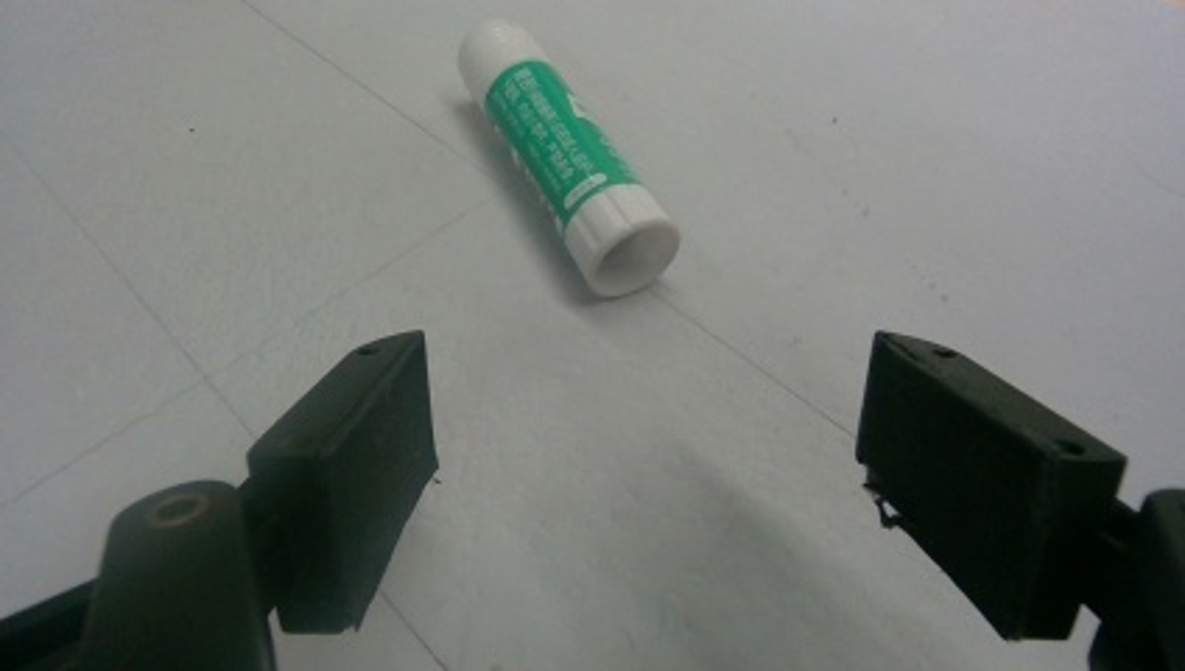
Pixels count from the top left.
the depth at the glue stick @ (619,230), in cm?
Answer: Looks like 14.1 centimeters.
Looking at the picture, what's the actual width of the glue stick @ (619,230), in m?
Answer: The glue stick @ (619,230): about 0.022 meters.
